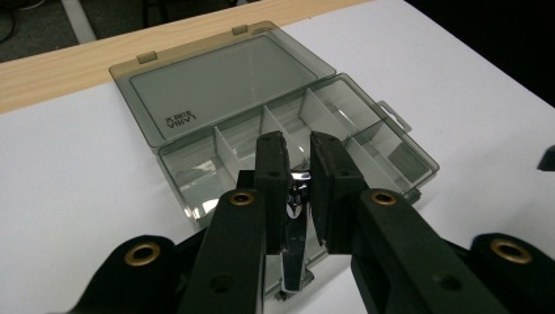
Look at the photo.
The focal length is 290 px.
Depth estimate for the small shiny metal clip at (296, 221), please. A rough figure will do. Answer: 0.10 meters
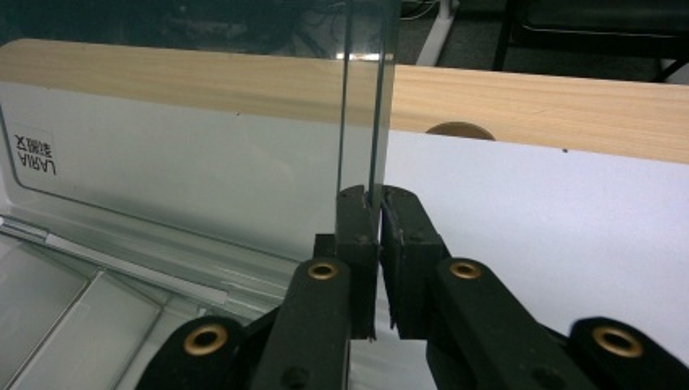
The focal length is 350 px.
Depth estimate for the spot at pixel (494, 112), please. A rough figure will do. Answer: 0.24 meters
